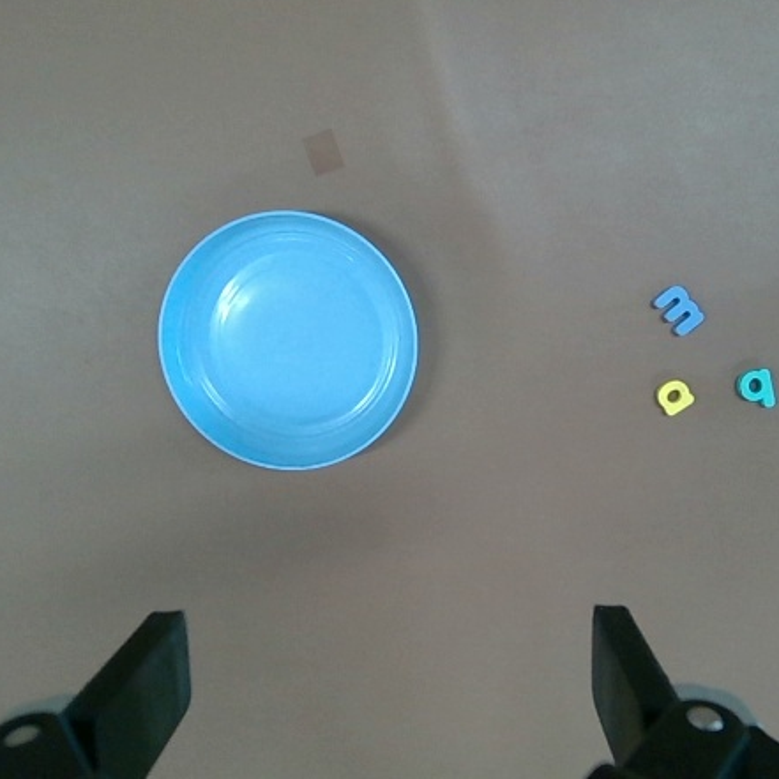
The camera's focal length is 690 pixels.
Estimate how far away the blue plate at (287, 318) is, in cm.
53.2
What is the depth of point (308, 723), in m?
0.596
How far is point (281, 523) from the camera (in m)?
0.566
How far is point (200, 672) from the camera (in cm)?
58.9
